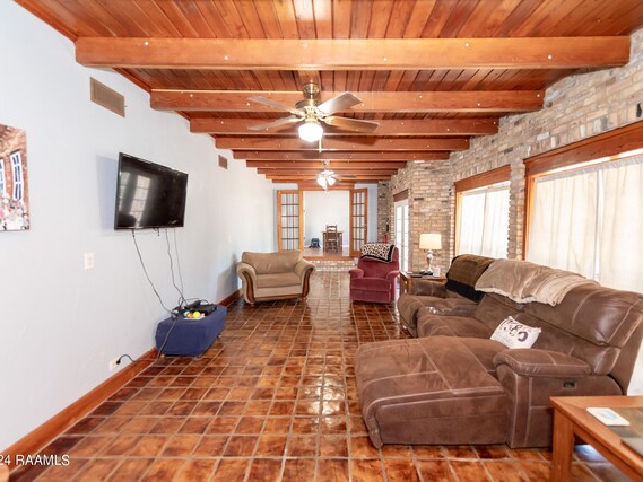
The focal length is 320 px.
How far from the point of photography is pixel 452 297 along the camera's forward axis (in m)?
3.81

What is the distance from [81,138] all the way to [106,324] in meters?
1.45

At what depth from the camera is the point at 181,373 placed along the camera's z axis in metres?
3.03

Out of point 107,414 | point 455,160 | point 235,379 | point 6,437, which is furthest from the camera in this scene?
point 455,160

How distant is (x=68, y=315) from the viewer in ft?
7.42

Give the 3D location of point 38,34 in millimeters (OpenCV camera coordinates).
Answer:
(-1767, -1296, 2061)

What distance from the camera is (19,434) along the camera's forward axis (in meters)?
1.92

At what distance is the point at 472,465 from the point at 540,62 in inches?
105

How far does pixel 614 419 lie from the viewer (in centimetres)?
136

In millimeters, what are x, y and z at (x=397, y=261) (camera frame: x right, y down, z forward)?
(1330, 356, 5539)

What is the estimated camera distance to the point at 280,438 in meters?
2.08

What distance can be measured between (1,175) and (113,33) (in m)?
1.20

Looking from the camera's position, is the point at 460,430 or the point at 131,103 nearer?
the point at 460,430

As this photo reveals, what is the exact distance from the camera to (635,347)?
1.87 meters

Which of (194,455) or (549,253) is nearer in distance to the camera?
(194,455)

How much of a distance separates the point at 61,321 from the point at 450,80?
11.8 ft

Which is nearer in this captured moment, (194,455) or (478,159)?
(194,455)

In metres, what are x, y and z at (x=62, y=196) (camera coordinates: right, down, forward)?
(-1.75, -0.30, 2.22)

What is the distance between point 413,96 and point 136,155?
269 cm

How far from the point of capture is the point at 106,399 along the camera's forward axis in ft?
8.48

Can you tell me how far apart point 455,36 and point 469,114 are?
1880mm

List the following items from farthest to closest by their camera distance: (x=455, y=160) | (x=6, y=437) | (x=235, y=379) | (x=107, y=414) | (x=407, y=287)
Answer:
(x=455, y=160)
(x=407, y=287)
(x=235, y=379)
(x=107, y=414)
(x=6, y=437)

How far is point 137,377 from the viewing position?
2.94 metres
